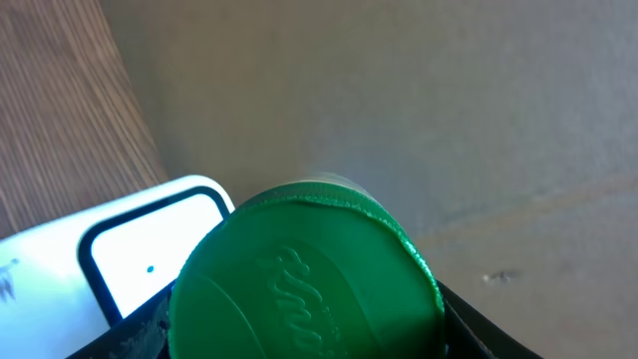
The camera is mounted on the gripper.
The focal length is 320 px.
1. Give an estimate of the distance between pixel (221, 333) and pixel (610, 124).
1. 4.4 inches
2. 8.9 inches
2.
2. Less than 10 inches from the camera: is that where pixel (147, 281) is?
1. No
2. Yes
2.
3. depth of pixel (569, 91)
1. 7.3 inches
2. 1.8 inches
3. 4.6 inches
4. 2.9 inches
1.
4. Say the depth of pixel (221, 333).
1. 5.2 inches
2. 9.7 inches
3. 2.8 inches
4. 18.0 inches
3.
